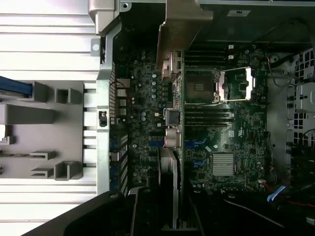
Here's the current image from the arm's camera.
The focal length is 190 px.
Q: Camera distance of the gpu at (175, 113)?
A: 13.8 centimetres
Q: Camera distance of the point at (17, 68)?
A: 41.1 centimetres
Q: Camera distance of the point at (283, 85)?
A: 40.8 centimetres
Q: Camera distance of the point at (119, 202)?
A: 9.8 centimetres
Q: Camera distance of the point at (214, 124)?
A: 39.5 centimetres
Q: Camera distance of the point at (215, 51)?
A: 39.3 centimetres
